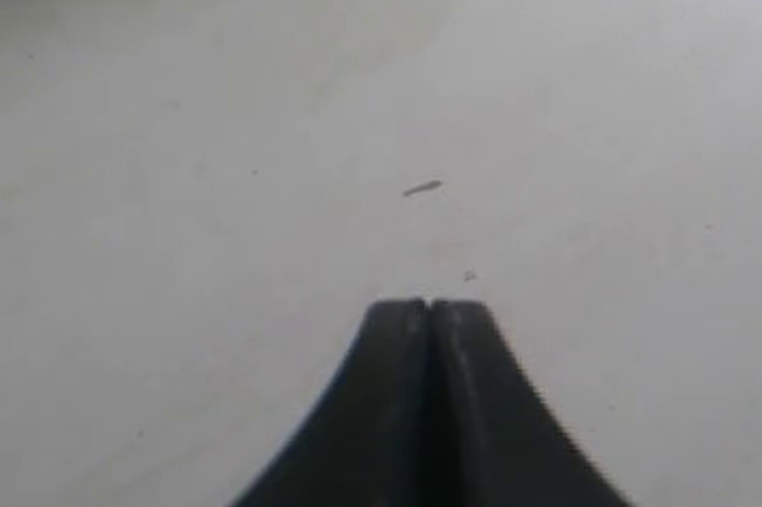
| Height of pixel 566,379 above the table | 0.000 meters |
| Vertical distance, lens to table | 0.323 meters |
